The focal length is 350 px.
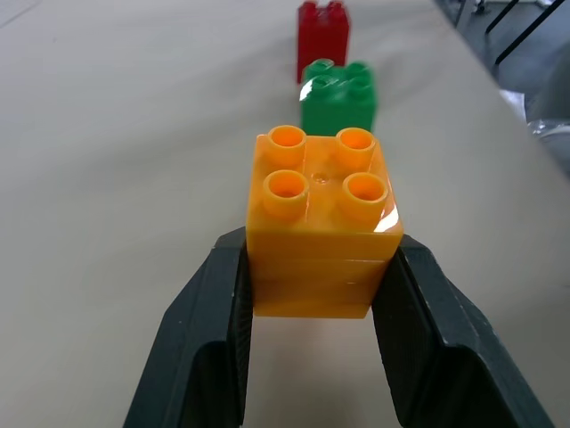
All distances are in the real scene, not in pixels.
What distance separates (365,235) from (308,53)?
169mm

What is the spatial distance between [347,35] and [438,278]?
179mm

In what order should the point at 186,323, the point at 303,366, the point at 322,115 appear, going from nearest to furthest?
1. the point at 186,323
2. the point at 303,366
3. the point at 322,115

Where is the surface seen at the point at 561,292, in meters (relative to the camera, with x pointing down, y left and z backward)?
(0.026, -0.091, -0.114)

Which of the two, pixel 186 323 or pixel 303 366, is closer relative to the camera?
pixel 186 323

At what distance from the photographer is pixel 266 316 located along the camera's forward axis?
95 millimetres

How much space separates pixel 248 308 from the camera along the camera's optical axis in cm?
7.9

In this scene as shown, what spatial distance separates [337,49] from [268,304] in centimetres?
17.2

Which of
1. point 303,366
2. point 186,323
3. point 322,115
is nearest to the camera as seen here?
point 186,323

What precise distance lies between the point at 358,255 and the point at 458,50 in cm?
25.7

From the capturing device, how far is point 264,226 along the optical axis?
0.241 feet

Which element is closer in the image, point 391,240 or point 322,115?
point 391,240

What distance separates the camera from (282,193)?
0.255 ft

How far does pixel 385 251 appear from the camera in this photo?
7.6 cm

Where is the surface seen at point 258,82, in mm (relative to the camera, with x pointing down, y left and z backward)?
(-88, 17, -233)

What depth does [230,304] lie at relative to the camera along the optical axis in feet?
0.209

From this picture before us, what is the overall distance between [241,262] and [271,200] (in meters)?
0.016

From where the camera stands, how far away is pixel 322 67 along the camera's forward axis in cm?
16.7

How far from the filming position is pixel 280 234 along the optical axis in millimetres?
73

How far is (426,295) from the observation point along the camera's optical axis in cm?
6.5

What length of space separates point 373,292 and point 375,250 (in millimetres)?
16

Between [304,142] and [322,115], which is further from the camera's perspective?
[322,115]

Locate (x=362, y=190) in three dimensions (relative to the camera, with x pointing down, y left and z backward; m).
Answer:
(-0.006, -0.017, -0.078)
